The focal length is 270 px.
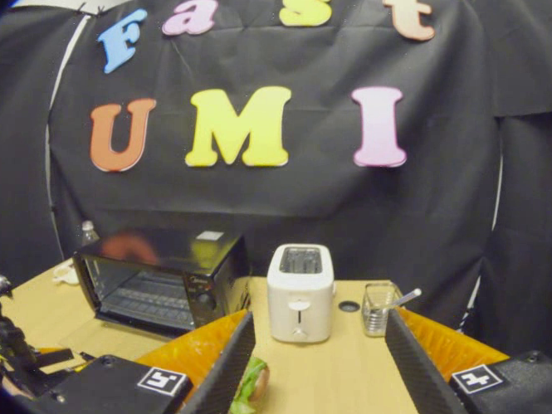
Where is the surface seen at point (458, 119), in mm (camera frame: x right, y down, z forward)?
(607, -347, 703)

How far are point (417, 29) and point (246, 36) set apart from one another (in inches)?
24.47

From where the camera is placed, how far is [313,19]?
72.3 cm

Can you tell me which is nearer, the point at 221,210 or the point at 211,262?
the point at 211,262

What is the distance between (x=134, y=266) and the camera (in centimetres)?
46.0

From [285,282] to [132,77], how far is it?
996 mm

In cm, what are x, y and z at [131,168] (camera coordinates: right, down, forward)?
(-54.2, -16.2, 88.0)

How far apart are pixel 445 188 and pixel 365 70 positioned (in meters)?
0.524

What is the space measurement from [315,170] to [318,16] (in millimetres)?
660

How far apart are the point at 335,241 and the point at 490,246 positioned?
57.4 cm

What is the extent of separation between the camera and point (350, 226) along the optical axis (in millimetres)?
834

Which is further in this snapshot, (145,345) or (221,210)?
(221,210)

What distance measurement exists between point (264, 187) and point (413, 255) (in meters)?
0.574

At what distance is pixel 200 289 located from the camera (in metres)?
0.414

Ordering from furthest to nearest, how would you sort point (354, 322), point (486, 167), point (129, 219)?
point (129, 219), point (486, 167), point (354, 322)

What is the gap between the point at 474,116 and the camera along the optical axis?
0.681 metres

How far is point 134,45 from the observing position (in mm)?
788

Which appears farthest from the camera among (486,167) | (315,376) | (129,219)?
(129,219)

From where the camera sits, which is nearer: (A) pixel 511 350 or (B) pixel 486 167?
(A) pixel 511 350

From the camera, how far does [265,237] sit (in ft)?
2.882

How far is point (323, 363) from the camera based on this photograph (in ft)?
1.408

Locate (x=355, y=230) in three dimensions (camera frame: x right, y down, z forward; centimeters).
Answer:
(25.7, 8.6, 83.4)

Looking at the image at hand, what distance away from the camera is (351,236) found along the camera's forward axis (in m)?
0.839
